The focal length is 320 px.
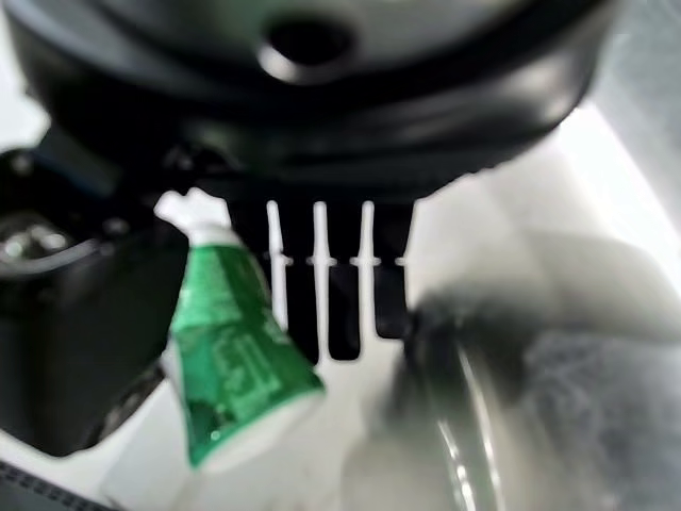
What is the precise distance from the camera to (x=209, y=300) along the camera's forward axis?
0.289ft

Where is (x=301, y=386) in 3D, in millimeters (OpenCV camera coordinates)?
(-9, 30, 80)

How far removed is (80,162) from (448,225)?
149 mm

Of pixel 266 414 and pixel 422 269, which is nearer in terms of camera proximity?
pixel 266 414

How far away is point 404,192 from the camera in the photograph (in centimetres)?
7.5

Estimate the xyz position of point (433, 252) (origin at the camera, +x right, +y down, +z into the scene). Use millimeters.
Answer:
(50, -7, 171)

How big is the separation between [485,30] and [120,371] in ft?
0.304

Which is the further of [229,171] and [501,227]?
[501,227]

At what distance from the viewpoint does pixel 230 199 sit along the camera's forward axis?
0.237 ft

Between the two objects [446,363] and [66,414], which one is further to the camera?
[446,363]

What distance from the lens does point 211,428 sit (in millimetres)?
72

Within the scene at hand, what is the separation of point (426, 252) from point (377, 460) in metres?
0.174

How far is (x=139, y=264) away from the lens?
6.3 centimetres

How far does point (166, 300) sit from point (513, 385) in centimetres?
20.4

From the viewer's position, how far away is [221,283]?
0.302 feet

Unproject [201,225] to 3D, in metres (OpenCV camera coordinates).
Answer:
(-0.047, -0.014, 0.109)

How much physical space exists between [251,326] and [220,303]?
0.42 inches

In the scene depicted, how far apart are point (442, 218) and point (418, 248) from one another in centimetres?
2.0

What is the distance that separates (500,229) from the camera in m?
0.159

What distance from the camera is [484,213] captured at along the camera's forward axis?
157mm

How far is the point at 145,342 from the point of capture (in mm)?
70

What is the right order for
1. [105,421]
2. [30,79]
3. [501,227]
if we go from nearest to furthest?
[30,79] < [105,421] < [501,227]

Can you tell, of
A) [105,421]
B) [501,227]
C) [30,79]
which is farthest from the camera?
[501,227]
